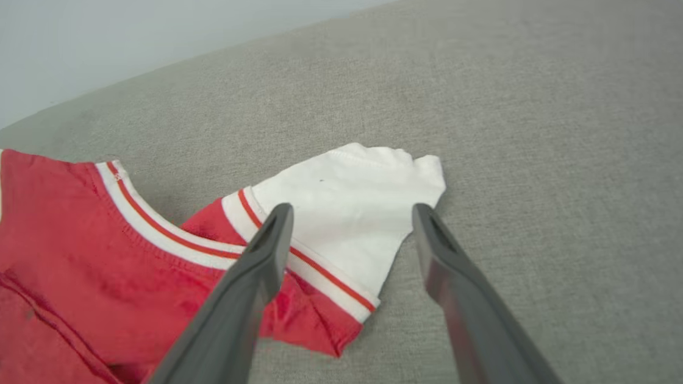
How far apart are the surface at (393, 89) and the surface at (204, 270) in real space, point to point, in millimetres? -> It comes to 201 millimetres.
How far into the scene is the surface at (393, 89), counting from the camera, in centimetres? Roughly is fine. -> 26 centimetres or so.
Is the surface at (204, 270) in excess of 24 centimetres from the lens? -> no
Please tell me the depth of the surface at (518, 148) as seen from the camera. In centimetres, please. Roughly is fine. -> Maybe 20 centimetres.
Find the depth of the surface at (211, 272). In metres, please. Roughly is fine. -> 0.16 metres, roughly.
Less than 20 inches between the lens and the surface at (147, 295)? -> yes
